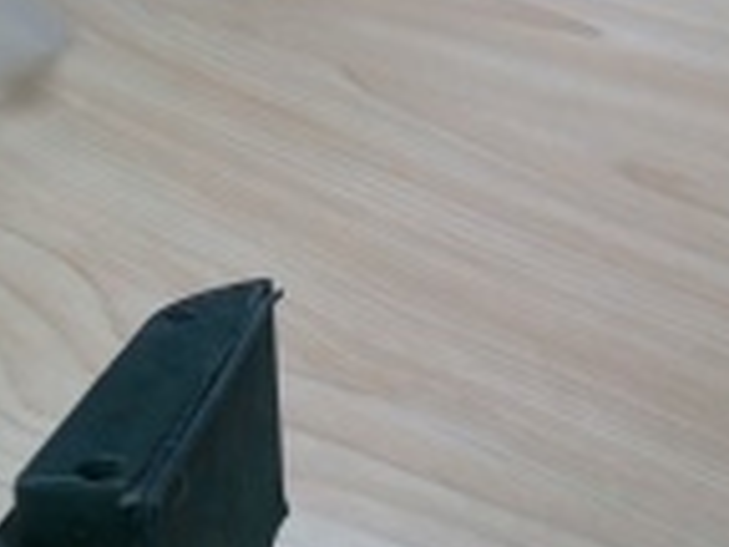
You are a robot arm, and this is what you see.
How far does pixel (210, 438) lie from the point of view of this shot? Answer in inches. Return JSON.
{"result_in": 3.2}
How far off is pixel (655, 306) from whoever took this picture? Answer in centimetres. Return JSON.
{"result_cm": 23.8}
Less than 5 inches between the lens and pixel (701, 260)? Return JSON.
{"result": false}
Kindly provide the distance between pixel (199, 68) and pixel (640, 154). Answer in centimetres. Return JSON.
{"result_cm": 13.4}
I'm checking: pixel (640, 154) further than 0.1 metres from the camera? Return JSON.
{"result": true}
